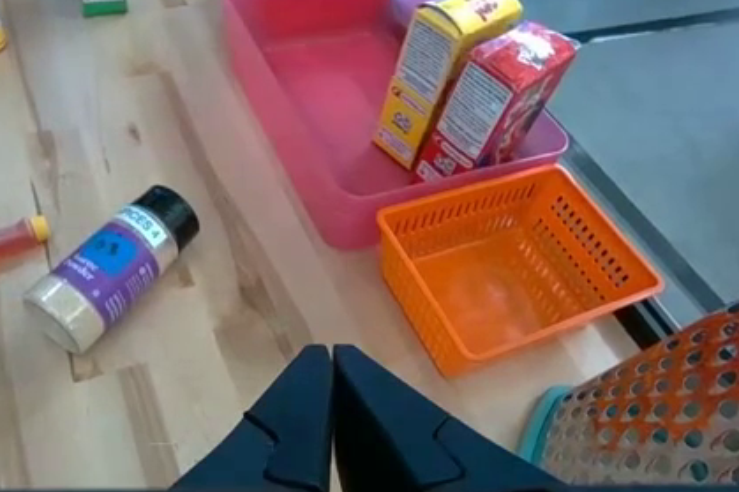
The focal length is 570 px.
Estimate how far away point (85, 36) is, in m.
0.52
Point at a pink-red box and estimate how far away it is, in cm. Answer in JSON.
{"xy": [515, 67], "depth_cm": 34.8}
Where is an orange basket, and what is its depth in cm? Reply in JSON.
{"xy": [512, 263], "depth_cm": 42.2}
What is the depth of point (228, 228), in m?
0.41
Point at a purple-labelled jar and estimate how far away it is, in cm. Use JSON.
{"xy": [82, 298], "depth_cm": 31.8}
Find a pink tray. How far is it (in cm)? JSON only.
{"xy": [313, 32], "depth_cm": 54.2}
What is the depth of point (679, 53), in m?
2.27
